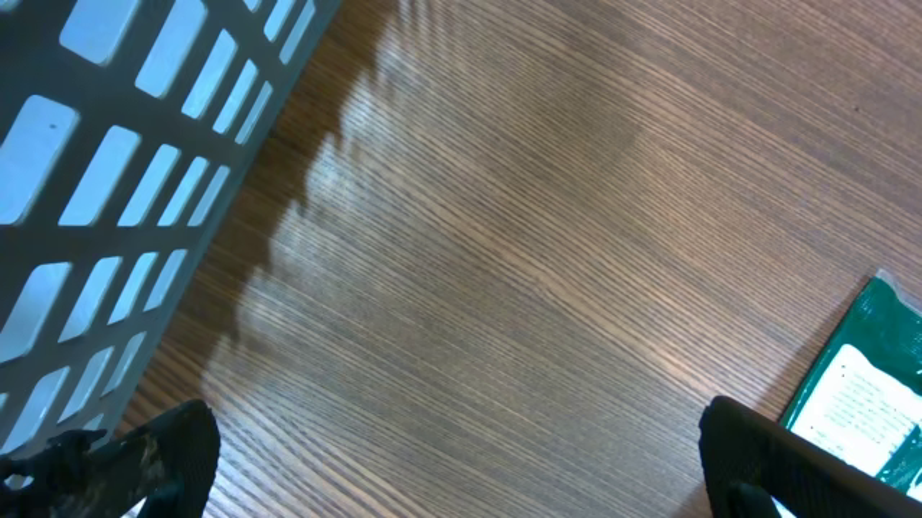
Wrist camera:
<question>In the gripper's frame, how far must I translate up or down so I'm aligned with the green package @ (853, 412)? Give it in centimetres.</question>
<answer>Down: 11 cm.</answer>
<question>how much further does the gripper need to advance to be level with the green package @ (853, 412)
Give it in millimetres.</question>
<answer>~117 mm.</answer>
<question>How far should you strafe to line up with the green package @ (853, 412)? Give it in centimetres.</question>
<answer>Right: 21 cm.</answer>
